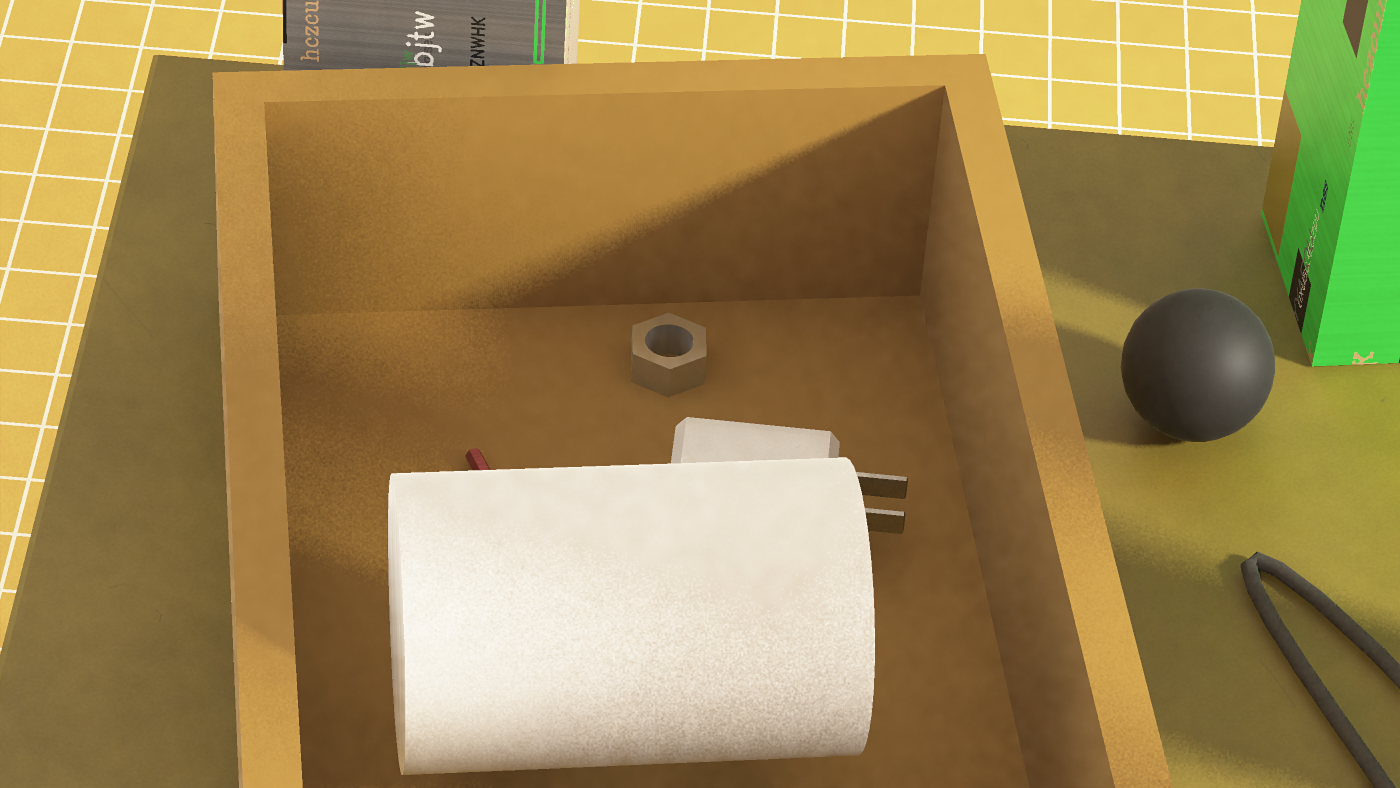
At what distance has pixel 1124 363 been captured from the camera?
1.113 metres

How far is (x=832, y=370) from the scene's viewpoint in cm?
113.3

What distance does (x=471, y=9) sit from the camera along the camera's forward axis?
1.097 meters

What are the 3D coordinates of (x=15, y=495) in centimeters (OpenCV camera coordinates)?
(-37.1, 5.5, 233.1)

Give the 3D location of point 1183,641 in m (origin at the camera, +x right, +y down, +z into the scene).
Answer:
(0.120, 0.062, 1.070)

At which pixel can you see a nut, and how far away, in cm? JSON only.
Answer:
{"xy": [669, 341], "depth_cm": 113.1}

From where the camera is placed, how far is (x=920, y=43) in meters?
2.672

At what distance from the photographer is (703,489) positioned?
956mm

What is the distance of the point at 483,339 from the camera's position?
113.4cm

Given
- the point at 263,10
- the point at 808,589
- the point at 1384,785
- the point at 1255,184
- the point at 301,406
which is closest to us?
the point at 808,589

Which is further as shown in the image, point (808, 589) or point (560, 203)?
point (560, 203)

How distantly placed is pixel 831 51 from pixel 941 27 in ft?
0.247

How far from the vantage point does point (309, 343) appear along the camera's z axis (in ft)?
3.705

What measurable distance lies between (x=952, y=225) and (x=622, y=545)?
19.6 cm

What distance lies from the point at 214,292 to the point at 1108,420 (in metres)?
0.240

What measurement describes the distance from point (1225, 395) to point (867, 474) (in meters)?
0.096

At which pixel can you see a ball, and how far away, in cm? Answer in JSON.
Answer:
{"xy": [1198, 365], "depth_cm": 109.7}

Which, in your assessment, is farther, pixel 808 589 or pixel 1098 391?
pixel 1098 391

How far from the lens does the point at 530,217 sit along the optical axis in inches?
44.23
